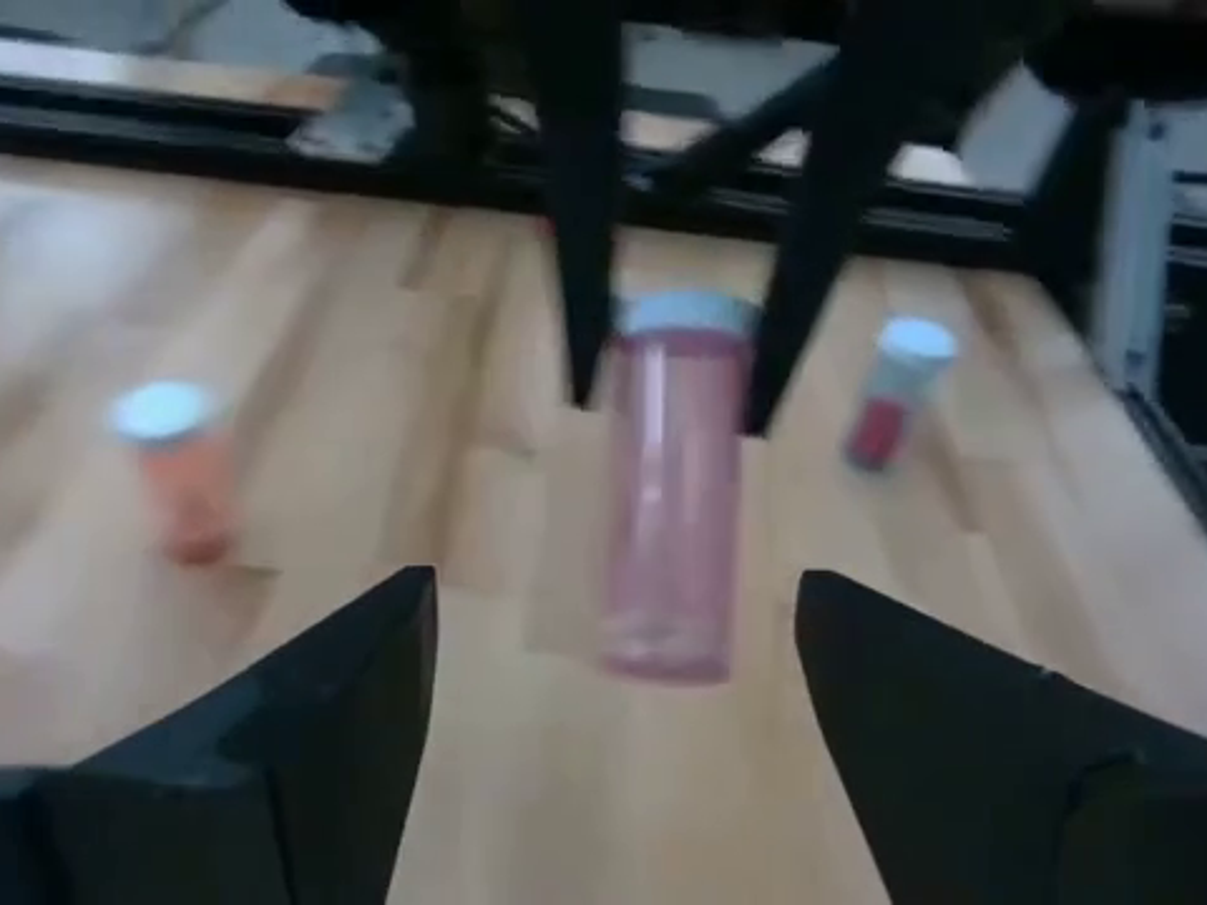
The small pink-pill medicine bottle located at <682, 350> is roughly 2 cm across.
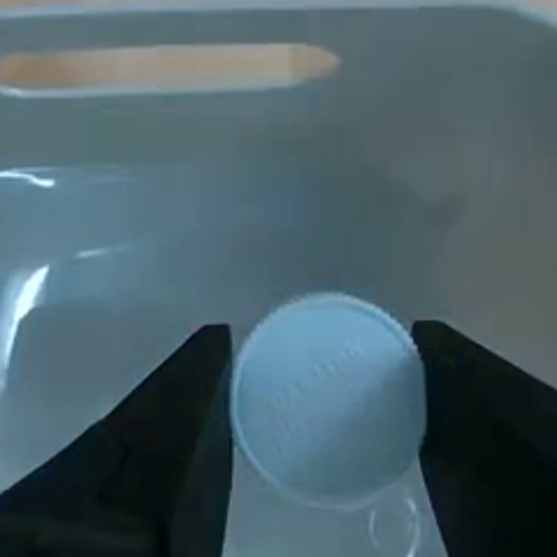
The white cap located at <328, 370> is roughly 2 cm across.
